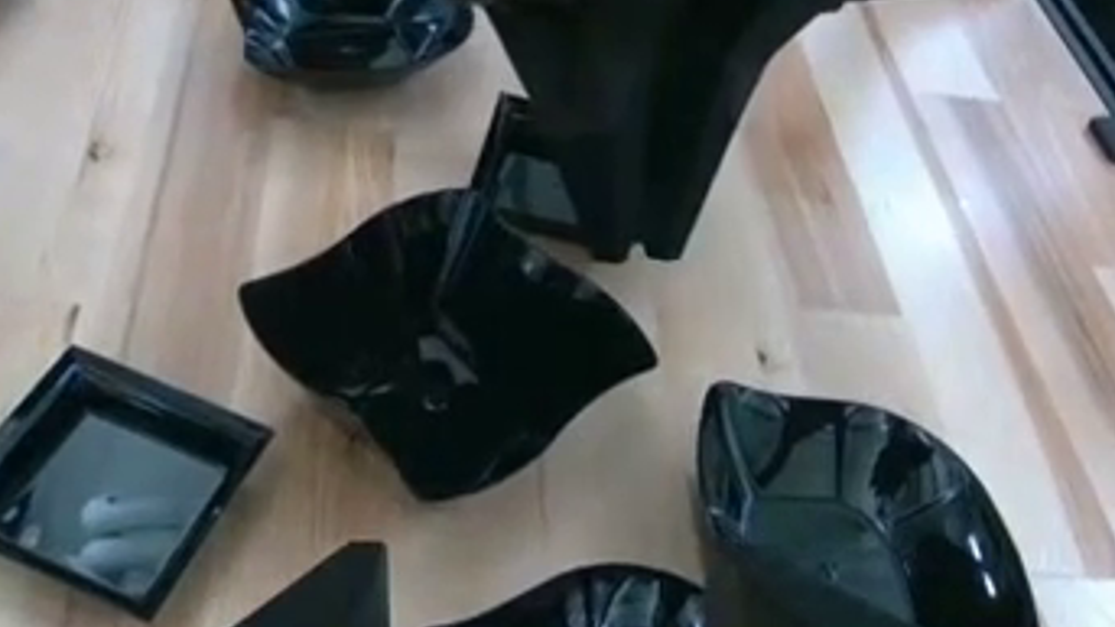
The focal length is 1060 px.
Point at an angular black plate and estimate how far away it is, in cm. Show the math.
Location: (95, 488)
Edges: (52, 574), (141, 375)
Span in the image = √((141 - 52)² + (574 - 375)²) = 218 px
True span ≈ 5.8 cm
Distance = focal length × true span / span in the image = 1060 × 5.8 / 218 = 28.2 cm
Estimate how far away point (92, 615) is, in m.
0.256
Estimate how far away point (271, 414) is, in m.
0.299
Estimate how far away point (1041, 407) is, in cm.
34.4
